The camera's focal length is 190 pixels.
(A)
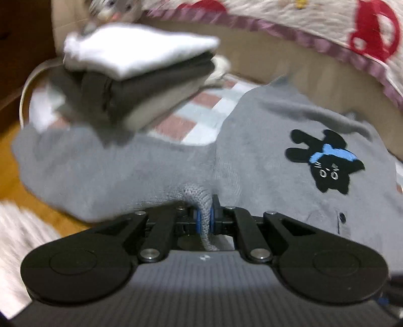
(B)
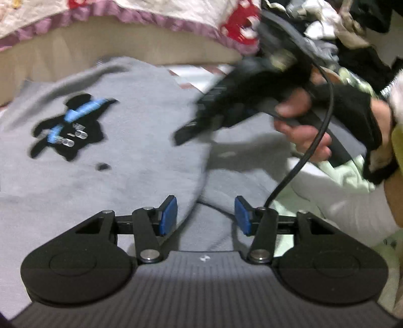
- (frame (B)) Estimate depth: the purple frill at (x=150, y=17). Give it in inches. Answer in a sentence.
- The purple frill at (x=150, y=17) lies at roughly 17.6 in from the camera.
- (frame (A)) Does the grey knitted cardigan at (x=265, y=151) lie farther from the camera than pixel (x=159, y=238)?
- Yes.
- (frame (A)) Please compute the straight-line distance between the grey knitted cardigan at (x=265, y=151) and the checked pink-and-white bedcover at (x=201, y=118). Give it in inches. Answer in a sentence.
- The distance from the grey knitted cardigan at (x=265, y=151) to the checked pink-and-white bedcover at (x=201, y=118) is 5.5 in.
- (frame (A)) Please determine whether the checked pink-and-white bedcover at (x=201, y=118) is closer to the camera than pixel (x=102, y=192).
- No.
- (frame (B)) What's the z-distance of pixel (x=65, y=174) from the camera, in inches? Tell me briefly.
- The distance from the camera to pixel (x=65, y=174) is 8.4 in.
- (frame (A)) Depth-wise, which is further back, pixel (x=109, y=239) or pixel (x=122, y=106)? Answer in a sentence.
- Between pixel (x=109, y=239) and pixel (x=122, y=106), the object deeper in the scene is pixel (x=122, y=106).
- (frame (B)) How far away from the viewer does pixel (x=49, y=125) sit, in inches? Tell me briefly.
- Pixel (x=49, y=125) sits 10.5 in from the camera.
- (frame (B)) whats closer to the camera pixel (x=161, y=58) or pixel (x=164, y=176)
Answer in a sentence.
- When pixel (x=161, y=58) and pixel (x=164, y=176) are compared by distance to the camera, the closer is pixel (x=164, y=176).
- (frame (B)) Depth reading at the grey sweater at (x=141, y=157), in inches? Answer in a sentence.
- From where the picture was taken, the grey sweater at (x=141, y=157) is about 10.4 in away.
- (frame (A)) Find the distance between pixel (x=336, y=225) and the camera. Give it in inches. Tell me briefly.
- The distance between the lens and pixel (x=336, y=225) is 9.7 in.
